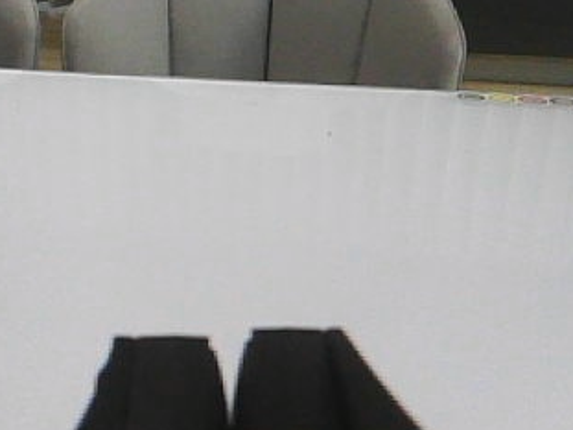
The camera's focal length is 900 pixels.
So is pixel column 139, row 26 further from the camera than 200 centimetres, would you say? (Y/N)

N

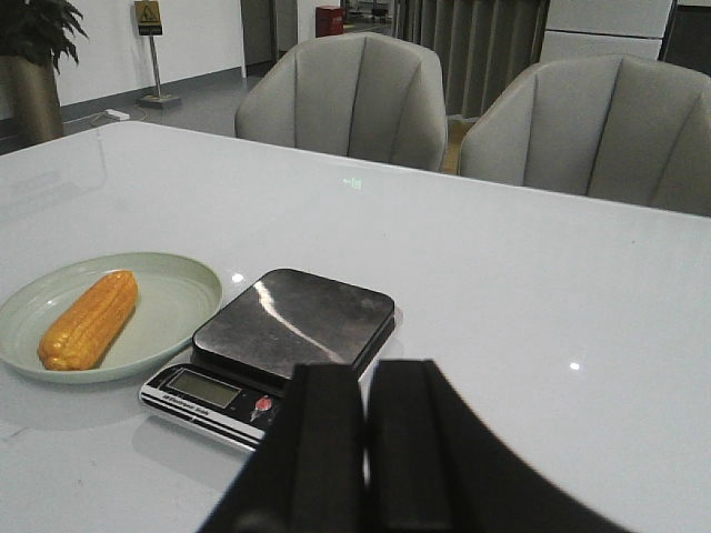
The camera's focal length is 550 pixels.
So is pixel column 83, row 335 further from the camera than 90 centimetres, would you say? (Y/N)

N

